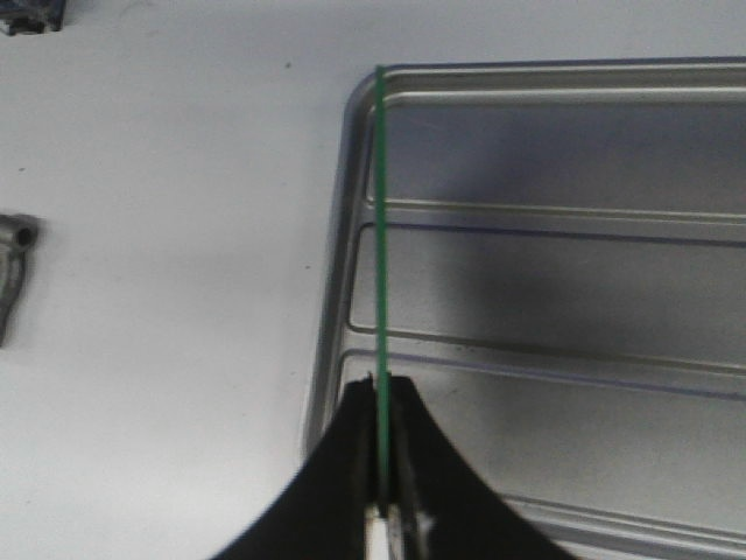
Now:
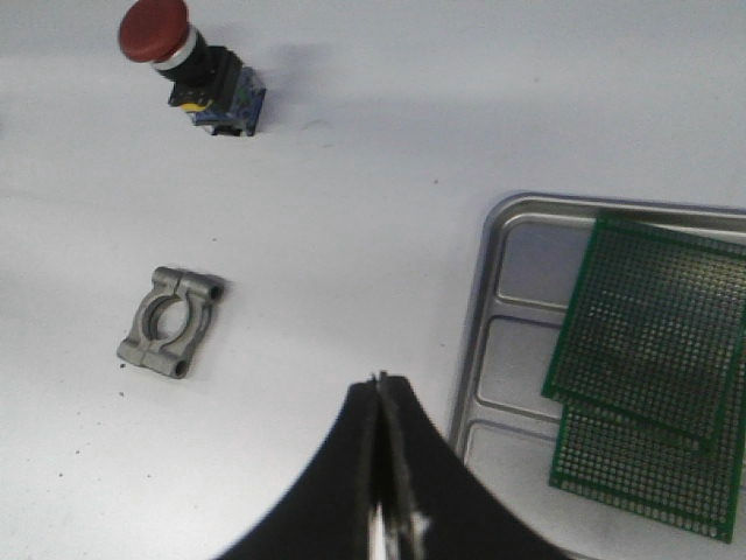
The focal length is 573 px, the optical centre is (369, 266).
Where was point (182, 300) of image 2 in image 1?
out of view
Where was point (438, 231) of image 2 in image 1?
[294, 128]
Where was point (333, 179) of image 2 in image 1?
[162, 75]
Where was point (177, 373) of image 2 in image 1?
out of view
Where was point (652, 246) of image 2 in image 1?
[542, 117]
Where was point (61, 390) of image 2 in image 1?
out of view
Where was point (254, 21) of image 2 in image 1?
out of view
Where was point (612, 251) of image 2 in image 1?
[497, 128]
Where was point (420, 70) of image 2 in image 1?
out of view
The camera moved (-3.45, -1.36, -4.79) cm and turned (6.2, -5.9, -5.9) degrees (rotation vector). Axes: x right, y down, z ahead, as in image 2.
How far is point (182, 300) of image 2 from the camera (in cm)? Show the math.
Match in image 1: out of view, so can't triangulate
Estimated depth ≈ 30.5 cm
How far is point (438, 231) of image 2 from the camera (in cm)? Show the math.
Match in image 1: (294, 128)
Lens distortion: small
Without the rotation = (294, 128) rotated by (-6.2, 5.9, 5.9) degrees = (365, 189)
Shift in x = 365 - 438 = -73 px
Pixels from centre = 365 - 369 = -4 px
Depth = (focal length * move right - pixels from centre * move ahead) / shift = (573 * (-3.45) - (-4) * (-4.79)) / (-73) = (-1976.85 - 19.16) / (-73) = -1996.01 / (-73) = 27.3 cm
